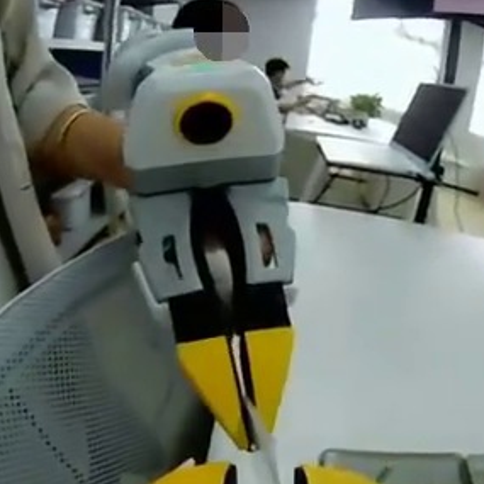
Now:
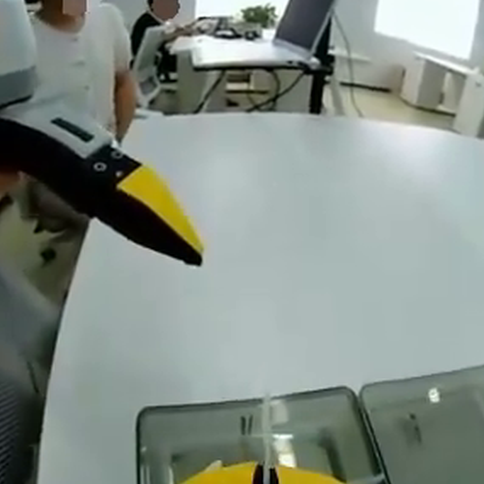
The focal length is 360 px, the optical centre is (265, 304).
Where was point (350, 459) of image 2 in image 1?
out of view
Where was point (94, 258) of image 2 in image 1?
hidden
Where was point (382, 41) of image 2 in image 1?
[475, 142]
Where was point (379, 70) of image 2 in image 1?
[470, 171]
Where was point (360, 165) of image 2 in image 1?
[462, 281]
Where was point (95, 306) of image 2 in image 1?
hidden
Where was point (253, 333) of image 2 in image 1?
[381, 410]
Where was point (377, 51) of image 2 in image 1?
[470, 153]
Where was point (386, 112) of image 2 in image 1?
[476, 220]
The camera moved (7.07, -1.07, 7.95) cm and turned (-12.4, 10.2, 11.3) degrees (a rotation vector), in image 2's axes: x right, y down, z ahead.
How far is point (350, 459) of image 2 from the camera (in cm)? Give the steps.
Same point in image 1: out of view, so can't triangulate
Depth ≈ 18.6 cm
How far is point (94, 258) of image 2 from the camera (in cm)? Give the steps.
Same point in image 1: hidden, so can't triangulate
Depth ≈ 31.6 cm
